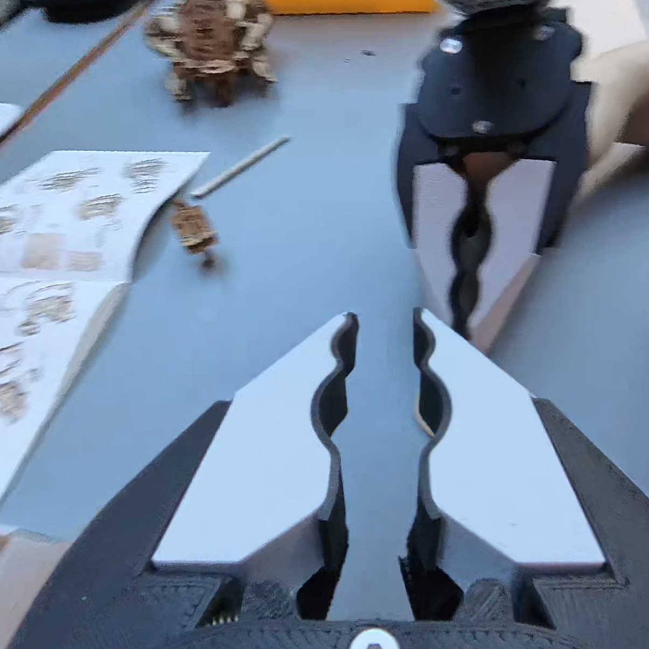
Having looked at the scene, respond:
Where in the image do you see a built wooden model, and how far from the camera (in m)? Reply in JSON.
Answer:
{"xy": [206, 39], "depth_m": 0.415}

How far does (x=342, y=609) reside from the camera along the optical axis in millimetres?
168

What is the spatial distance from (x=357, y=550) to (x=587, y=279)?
201 millimetres

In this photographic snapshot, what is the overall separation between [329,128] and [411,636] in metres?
0.397

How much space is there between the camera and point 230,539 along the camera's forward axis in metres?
0.068

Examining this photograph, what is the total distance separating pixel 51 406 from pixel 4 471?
0.037 m

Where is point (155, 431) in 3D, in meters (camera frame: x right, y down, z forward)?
(-0.084, 0.057, 0.237)

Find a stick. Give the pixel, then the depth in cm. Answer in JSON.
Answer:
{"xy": [240, 167], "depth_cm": 36.9}

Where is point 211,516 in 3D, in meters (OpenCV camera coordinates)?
(-0.017, 0.032, 0.072)

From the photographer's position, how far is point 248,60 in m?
0.435

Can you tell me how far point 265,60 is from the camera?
436 mm

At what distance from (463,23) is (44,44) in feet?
1.905

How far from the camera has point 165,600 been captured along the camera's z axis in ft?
0.199

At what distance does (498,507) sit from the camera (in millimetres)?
66

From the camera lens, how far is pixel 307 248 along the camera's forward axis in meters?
0.302

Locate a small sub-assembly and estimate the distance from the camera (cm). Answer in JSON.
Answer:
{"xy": [192, 227], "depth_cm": 29.4}

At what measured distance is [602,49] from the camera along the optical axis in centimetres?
40.0

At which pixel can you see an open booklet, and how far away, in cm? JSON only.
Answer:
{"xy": [11, 285], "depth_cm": 31.5}
